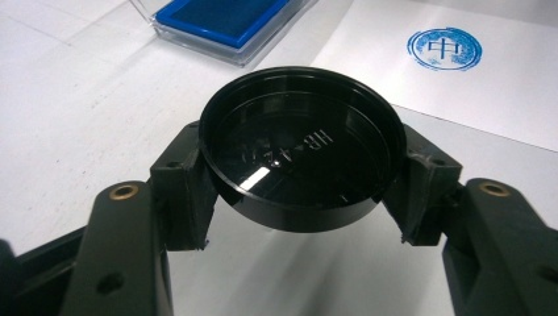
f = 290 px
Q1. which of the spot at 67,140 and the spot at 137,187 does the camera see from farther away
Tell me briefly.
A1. Farther: the spot at 67,140

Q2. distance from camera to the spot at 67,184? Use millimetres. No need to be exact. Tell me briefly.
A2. About 158 millimeters from the camera.

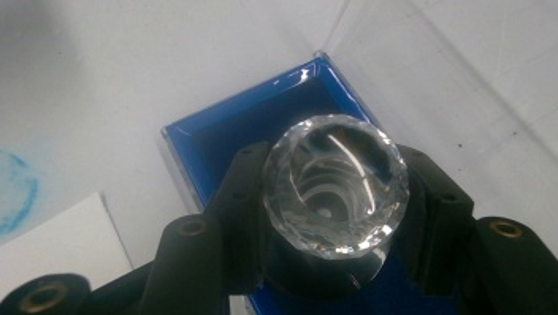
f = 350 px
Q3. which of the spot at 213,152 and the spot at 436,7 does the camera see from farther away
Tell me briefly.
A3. Farther: the spot at 436,7

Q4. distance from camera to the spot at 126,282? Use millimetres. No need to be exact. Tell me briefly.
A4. About 67 millimeters from the camera.

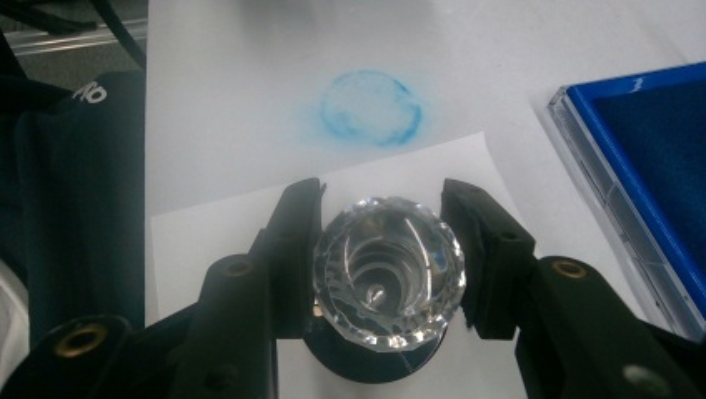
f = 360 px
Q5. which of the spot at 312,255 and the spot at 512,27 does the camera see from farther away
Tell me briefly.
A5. Farther: the spot at 512,27

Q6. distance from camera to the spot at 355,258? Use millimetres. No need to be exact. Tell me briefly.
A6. About 81 millimeters from the camera.

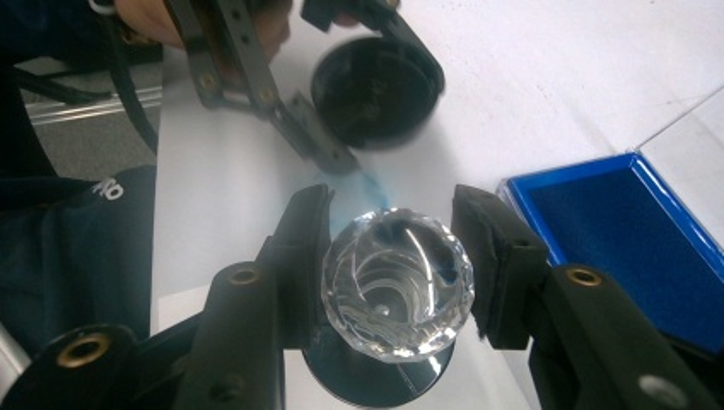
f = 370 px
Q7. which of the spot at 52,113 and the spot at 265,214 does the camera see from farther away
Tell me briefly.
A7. Farther: the spot at 52,113

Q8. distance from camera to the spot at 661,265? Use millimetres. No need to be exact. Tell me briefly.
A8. About 179 millimeters from the camera.

